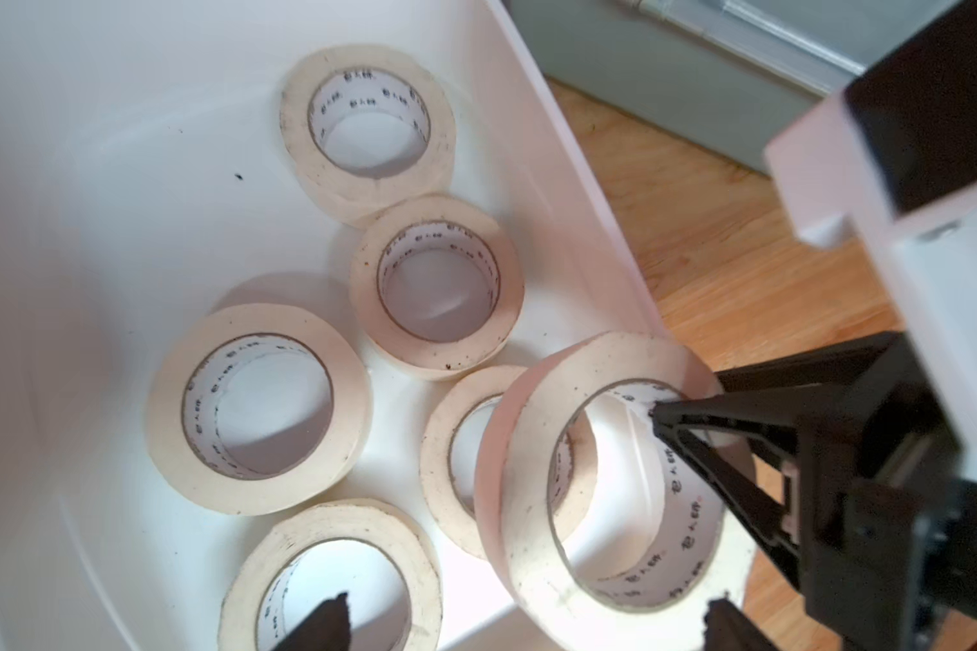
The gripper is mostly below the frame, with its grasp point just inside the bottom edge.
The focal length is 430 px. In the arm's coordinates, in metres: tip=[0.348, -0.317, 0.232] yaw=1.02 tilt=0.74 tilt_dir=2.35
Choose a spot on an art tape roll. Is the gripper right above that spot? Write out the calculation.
Art tape roll: at (252, 331)
Where the gripper would land: (457, 537)
Offset right in the image ~ -0.124 m
Offset up in the image ~ 0.112 m
Image right, in the arm's axes = (cos(yaw), sin(yaw)) = (cos(1.02), sin(1.02)) = (0.523, 0.852)
Image up, in the arm's axes = (-sin(yaw), cos(yaw)) = (-0.852, 0.523)
Move = offset right * image right + offset up * image up = -0.124 * (0.523, 0.852) + 0.112 * (-0.852, 0.523) = (-0.160, -0.047) m
Target = tip + move = (0.348, -0.317) + (-0.160, -0.047) = (0.188, -0.364) m
Distance to move = sqrt((-0.160)**2 + (-0.047)**2) = 0.167 m
Lined up (within 0.02 m)? 0.167 >= 0.02, so no
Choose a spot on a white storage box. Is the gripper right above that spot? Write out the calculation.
White storage box: at (85, 122)
Where the gripper would land: (457, 537)
Offset right in the image ~ -0.243 m
Offset up in the image ~ 0.241 m
Image right, in the arm's axes = (cos(yaw), sin(yaw)) = (cos(1.02), sin(1.02)) = (0.523, 0.852)
Image up, in the arm's axes = (-sin(yaw), cos(yaw)) = (-0.852, 0.523)
Move = offset right * image right + offset up * image up = -0.243 * (0.523, 0.852) + 0.241 * (-0.852, 0.523) = (-0.332, -0.081) m
Target = tip + move = (0.348, -0.317) + (-0.332, -0.081) = (0.016, -0.398) m
Distance to move = sqrt((-0.332)**2 + (-0.081)**2) = 0.342 m
Lined up (within 0.02 m)? 0.342 >= 0.02, so no
